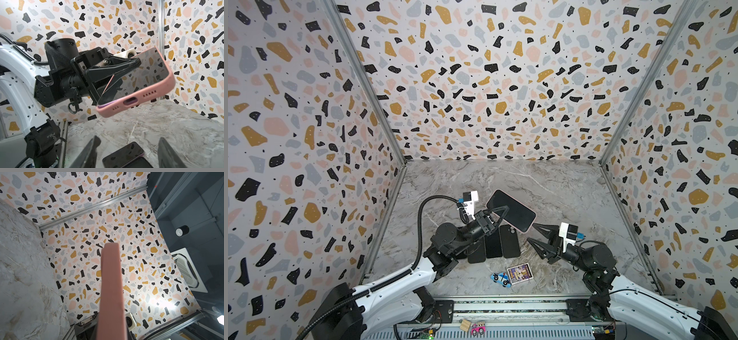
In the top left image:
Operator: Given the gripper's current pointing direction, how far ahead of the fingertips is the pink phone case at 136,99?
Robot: 1.3 cm forward.
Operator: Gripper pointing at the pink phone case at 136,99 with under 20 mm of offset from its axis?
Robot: No.
